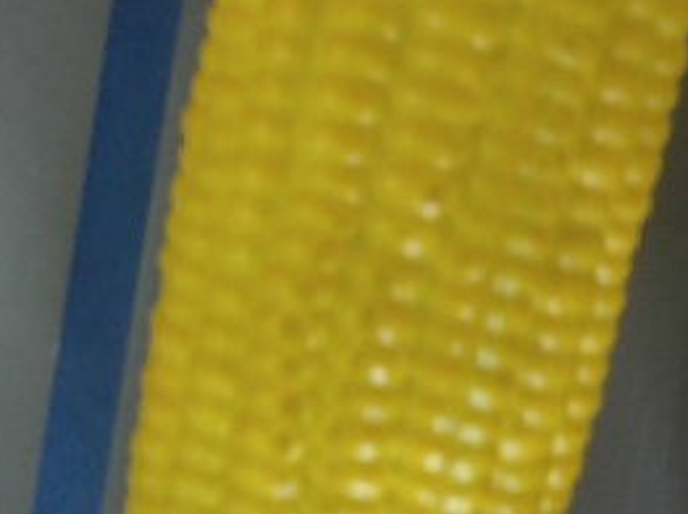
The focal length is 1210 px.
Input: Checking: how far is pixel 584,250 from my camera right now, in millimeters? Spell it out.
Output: One hundred nineteen millimetres.
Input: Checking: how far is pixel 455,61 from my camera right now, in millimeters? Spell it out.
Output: One hundred fourteen millimetres.
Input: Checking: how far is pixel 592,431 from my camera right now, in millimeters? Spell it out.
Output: One hundred sixty millimetres.
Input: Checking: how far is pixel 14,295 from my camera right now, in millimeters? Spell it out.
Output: One hundred seventy millimetres.
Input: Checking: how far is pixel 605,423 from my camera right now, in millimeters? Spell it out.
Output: One hundred sixty millimetres.
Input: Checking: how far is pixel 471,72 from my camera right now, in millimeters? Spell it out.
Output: One hundred fifteen millimetres.
